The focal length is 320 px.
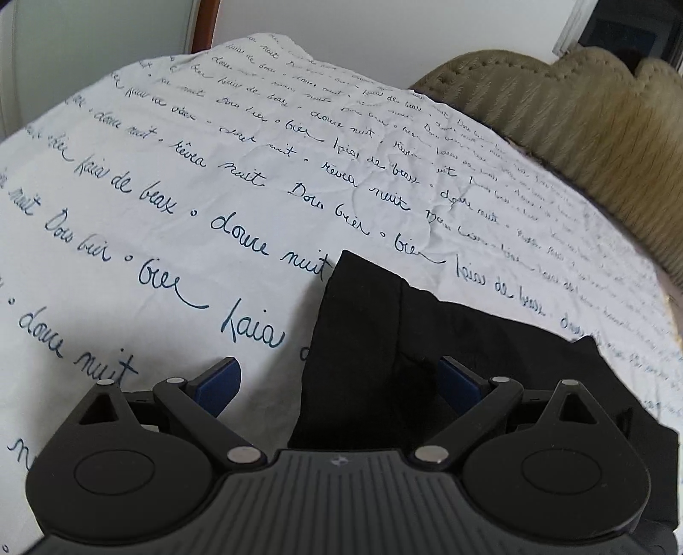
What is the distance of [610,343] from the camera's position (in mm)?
296

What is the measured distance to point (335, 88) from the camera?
1.554 feet

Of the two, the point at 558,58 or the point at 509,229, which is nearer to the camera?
the point at 509,229

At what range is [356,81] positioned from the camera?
0.523 m

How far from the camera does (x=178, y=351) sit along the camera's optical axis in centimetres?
15.3

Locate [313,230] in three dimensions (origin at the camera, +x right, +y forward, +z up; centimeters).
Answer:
(-1.9, 24.4, 4.3)

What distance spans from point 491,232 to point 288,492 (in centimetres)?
35.6

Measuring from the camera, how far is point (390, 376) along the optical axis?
0.166 m

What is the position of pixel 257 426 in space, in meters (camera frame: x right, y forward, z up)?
(-0.040, 0.146, -0.069)

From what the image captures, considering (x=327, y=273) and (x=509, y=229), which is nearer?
(x=327, y=273)

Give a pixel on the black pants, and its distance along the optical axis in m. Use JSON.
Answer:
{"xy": [384, 341], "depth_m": 0.178}

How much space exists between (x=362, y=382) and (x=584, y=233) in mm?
589

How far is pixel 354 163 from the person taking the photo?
329mm

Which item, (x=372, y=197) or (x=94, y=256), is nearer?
(x=94, y=256)

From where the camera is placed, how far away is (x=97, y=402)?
0.241ft

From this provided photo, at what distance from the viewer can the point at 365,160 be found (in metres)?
0.342

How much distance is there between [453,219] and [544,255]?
0.151 meters

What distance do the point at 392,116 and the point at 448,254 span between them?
299 millimetres

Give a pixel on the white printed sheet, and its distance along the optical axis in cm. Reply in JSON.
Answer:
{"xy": [179, 179], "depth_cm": 22.9}

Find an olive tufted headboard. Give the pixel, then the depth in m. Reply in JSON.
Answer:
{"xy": [576, 111], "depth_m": 0.740}
